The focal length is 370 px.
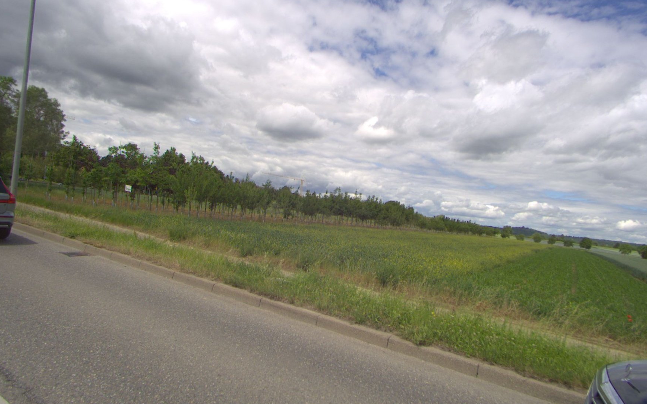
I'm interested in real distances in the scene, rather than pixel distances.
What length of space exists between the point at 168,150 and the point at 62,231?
3019 inches

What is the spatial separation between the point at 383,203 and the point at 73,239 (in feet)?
241

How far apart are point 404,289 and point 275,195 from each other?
1527 inches

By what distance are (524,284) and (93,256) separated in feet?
57.3

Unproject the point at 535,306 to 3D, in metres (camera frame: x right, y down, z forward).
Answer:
(6.26, 2.96, 10.78)

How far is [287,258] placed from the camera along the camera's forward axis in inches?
574

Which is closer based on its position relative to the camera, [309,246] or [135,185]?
[309,246]

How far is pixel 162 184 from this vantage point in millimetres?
40650

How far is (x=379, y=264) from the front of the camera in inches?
536

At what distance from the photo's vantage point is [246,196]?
1431 inches

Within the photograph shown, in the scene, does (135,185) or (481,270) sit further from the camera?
(135,185)

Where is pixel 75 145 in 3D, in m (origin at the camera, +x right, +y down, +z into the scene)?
(-42.47, -9.39, 62.93)

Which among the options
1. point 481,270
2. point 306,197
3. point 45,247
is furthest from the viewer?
point 306,197

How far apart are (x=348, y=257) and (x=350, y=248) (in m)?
3.00

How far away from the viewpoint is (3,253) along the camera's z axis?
679 centimetres

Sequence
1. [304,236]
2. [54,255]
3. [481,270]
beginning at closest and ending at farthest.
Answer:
[54,255] → [481,270] → [304,236]

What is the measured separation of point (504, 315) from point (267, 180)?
4508cm

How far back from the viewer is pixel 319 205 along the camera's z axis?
49494mm

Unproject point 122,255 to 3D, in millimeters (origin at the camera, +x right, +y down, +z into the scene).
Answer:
(-4049, 1044, 7301)

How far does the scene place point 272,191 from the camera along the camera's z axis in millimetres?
53497

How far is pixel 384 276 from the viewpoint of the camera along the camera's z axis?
487 inches

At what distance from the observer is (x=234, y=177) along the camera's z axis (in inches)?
1556

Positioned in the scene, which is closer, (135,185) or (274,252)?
(274,252)
